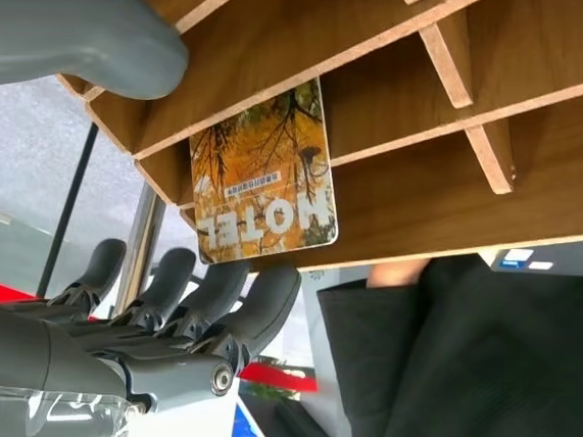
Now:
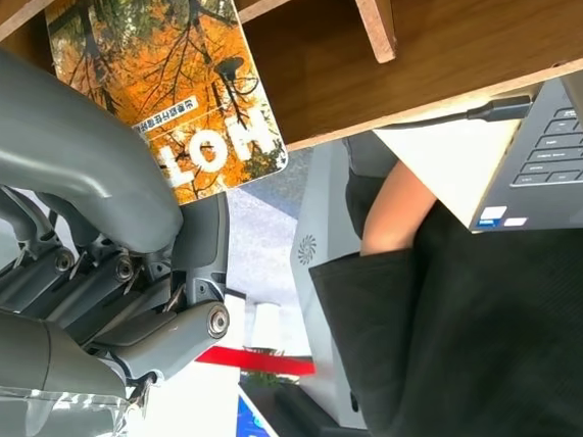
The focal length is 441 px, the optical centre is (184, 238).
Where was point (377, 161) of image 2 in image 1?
hidden
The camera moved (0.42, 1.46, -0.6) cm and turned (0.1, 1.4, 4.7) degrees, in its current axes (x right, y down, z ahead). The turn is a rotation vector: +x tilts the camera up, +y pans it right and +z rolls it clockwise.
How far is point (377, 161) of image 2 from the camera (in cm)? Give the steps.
Match in image 1: hidden, so can't triangulate
Estimated depth ~ 68.3 cm
